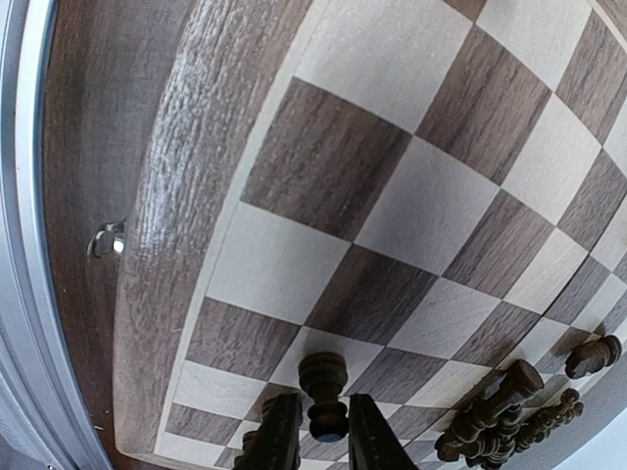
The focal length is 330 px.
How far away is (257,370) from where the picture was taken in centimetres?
10.4

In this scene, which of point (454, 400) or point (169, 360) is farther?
point (454, 400)

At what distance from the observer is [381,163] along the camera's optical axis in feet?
0.24

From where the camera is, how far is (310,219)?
0.259ft

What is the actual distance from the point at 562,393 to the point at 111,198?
0.26 meters

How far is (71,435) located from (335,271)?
25.7 centimetres

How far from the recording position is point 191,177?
0.07 metres

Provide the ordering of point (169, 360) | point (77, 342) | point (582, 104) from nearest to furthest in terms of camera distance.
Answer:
point (582, 104), point (169, 360), point (77, 342)

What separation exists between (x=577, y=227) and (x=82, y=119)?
0.16 metres

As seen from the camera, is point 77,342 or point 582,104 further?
point 77,342

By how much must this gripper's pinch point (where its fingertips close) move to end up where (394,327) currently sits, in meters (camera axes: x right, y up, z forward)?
(0.022, 0.025, 0.007)

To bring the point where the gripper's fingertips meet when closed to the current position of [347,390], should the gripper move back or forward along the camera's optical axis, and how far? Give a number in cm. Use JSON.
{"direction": "forward", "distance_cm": 2.1}

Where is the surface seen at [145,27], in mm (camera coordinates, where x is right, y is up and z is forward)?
(-48, 57, 72)

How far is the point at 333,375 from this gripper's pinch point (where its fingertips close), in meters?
0.01

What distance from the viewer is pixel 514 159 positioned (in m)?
0.07

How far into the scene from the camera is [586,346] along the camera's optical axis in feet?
0.40

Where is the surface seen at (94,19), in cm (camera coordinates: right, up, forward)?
(-6.5, 6.2, 6.7)

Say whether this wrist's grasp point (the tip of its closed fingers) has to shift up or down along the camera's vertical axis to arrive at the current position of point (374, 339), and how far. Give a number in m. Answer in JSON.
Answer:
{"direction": "up", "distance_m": 0.021}

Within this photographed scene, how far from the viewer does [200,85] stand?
61 millimetres

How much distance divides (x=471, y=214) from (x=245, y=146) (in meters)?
0.06

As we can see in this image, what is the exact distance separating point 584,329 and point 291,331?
14.1 cm

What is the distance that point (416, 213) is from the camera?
8.1cm

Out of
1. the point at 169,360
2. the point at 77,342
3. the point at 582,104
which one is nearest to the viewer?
the point at 582,104

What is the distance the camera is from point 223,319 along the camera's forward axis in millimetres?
91

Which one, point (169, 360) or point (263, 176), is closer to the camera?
point (263, 176)

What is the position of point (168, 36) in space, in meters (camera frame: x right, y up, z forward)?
(-0.041, 0.054, 0.074)

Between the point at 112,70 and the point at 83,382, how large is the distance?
16.1 cm
